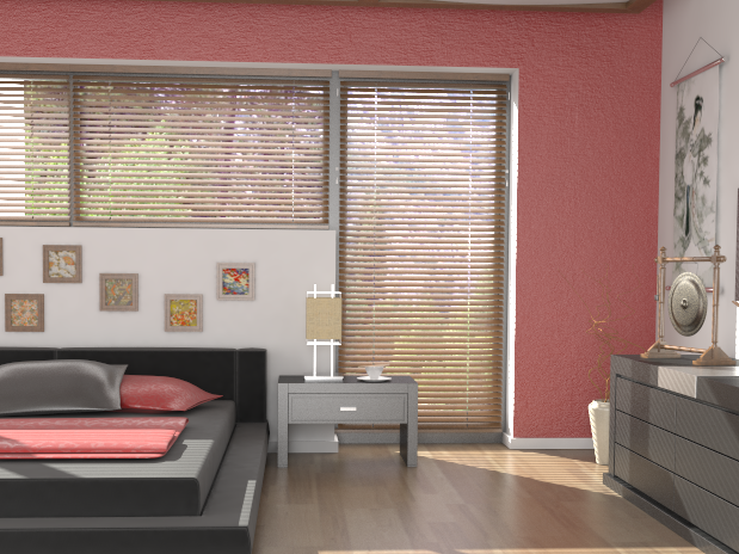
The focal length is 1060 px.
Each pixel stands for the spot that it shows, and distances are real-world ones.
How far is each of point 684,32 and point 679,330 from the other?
182cm

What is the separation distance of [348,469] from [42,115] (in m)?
2.58

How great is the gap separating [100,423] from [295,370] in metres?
1.53

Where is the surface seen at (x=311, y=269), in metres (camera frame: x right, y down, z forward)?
(-0.31, -0.04, 5.69)

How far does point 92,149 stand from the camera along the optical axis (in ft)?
19.3

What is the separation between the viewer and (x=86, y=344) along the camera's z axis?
18.4ft

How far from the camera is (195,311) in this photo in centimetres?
564

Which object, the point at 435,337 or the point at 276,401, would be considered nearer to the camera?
the point at 276,401

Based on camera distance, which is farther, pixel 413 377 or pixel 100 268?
pixel 413 377

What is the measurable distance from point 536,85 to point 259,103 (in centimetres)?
154

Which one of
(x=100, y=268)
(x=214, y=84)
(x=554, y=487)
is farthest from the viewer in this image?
(x=214, y=84)

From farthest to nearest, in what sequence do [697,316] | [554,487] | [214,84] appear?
[214,84] > [554,487] > [697,316]

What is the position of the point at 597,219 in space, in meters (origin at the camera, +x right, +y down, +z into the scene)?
(1.27, -0.32, 5.90)

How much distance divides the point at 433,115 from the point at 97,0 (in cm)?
192

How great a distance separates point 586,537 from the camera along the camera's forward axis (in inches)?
152

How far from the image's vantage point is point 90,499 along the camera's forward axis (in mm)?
3341

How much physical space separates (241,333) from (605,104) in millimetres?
2363

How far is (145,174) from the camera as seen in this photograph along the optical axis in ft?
19.3

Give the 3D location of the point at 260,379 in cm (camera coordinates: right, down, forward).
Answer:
(-56, 53, 548)

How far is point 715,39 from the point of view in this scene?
16.9ft

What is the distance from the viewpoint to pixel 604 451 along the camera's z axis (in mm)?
5361

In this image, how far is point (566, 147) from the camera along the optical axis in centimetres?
588

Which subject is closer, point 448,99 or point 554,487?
point 554,487
